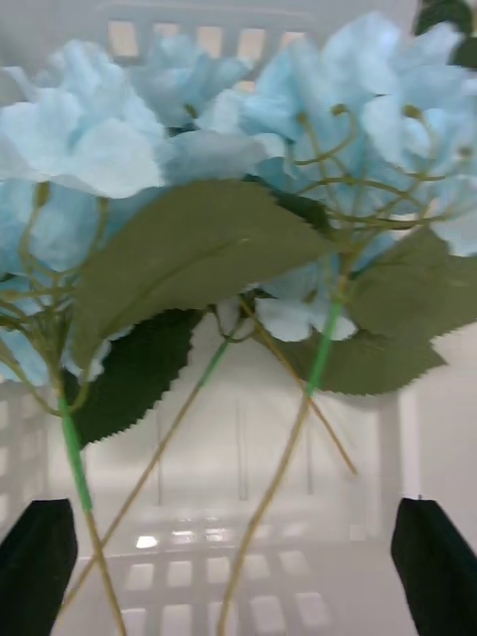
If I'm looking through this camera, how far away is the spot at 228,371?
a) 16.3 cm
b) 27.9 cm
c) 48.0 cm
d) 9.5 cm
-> b
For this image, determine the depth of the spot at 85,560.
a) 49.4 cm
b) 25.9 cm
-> b
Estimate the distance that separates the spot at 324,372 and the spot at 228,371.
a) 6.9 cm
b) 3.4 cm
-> a
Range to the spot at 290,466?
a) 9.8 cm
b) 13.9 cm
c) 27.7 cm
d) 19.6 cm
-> c
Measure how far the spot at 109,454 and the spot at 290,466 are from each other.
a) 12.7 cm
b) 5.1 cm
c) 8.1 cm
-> a
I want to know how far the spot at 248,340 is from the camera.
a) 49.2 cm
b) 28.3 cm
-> b
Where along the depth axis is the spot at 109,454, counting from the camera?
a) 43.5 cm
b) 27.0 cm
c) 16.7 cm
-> b
